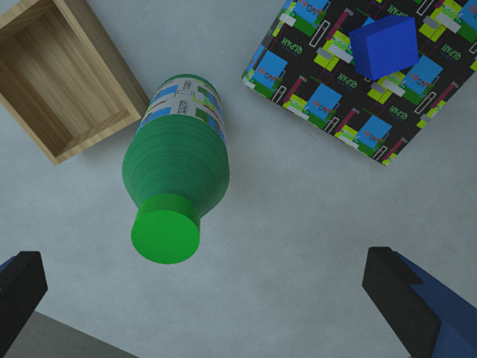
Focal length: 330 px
Q1. Please report the up or down distance, in the wrist camera image, between the gripper's pointing line and the tray at [57, 74].
[1] 2 in down
[2] 2 in up
A1. 2

Q2. Estimate how much forward motion is left before the fingertips come level with the tray at [57, 74].
[1] 4 in
[2] 8 in
[3] 2 in
[4] 18 in
A2. 2

Q3. Under 5 in from my fingertips to the box at [355, 104]?
[1] No
[2] Yes
A3. 1

Q4. left or right of the jaws: the bottle at [176, 168]
[1] left
[2] right
A4. 1

Q5. So how far away from us is the block at [384, 46] in this picture?
[1] 13 in
[2] 9 in
A5. 2

Q6. How far forward, along the gripper's axis, is pixel [308, 20] from the tips of the jaws?
[1] 14 in
[2] 7 in
A6. 2

